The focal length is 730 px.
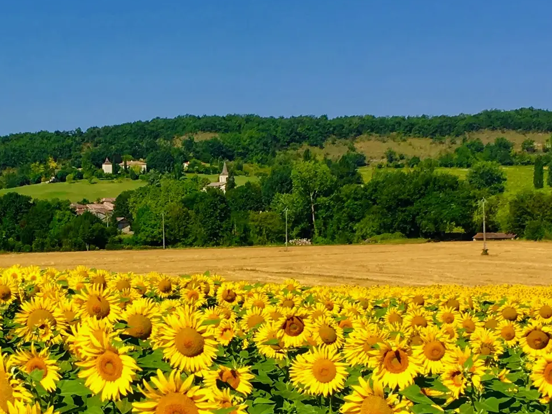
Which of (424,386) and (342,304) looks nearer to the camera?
(424,386)

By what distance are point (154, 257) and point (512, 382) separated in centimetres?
5440

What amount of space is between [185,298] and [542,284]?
34.5m

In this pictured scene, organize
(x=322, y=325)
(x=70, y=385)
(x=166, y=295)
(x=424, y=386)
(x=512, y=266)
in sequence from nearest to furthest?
(x=70, y=385) < (x=424, y=386) < (x=322, y=325) < (x=166, y=295) < (x=512, y=266)

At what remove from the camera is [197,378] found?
12.0ft

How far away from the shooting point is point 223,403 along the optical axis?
291 centimetres

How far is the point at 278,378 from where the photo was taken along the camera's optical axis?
5159 millimetres

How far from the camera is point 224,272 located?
45832mm

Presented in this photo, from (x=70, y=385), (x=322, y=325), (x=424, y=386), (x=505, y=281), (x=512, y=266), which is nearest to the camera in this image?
(x=70, y=385)

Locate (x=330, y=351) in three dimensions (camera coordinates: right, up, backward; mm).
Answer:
(318, -854, -4361)

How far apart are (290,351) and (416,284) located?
33.6 m

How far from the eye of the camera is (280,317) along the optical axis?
6.00 metres

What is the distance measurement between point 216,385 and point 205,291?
4888 mm

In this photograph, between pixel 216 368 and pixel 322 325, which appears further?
pixel 322 325

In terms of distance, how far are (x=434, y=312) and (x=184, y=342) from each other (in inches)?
231

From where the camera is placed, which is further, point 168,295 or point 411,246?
point 411,246

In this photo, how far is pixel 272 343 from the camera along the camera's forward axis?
17.2 ft

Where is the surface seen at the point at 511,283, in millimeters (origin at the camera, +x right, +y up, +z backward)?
(12297, -3987, -39232)

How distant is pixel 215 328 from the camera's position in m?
4.55

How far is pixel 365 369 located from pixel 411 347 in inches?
19.5

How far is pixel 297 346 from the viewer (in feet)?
16.9

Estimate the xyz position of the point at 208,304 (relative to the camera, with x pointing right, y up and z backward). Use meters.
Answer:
(-0.73, -1.05, -7.80)

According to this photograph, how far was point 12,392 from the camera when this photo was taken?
272cm
